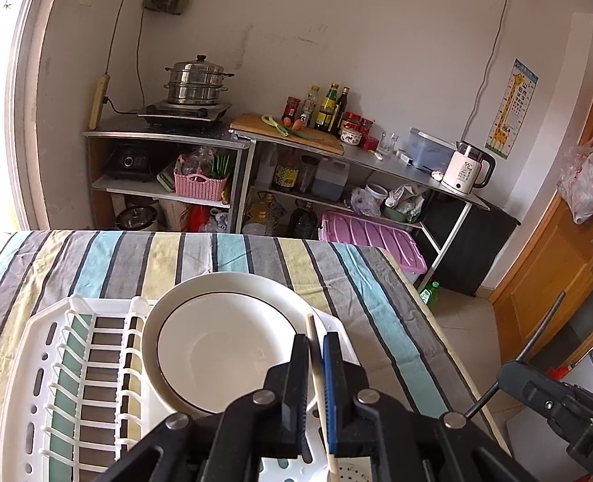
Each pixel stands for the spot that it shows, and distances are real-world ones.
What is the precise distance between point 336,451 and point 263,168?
117.5 centimetres

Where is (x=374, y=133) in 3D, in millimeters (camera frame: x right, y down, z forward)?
(356, -512, 1217)

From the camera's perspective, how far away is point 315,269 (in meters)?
0.384

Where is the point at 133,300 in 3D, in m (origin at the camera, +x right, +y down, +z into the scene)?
(-0.159, 0.054, 0.233)

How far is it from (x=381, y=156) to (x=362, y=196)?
0.231m

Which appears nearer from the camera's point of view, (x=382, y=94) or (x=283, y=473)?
(x=283, y=473)

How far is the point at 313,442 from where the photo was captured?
184 millimetres

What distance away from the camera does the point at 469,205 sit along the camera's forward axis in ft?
3.296

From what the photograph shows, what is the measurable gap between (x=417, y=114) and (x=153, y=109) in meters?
1.155

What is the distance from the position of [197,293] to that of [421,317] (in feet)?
0.970

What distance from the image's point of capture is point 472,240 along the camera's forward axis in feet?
4.513

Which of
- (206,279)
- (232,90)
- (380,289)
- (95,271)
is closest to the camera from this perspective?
(206,279)

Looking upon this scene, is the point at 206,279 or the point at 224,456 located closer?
the point at 224,456

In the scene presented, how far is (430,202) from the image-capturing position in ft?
4.323

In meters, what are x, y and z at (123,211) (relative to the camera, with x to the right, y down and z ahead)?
(-0.783, -0.152, 1.087)

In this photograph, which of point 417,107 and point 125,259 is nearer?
point 125,259

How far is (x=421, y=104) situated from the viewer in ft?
3.774

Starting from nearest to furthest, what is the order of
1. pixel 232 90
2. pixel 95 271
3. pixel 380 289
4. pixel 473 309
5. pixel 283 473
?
pixel 283 473
pixel 95 271
pixel 380 289
pixel 232 90
pixel 473 309

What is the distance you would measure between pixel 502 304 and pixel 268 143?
1684mm

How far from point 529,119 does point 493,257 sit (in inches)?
36.14

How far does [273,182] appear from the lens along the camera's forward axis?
1235 millimetres

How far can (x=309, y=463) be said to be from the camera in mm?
167

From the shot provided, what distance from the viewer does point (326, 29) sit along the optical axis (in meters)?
0.981
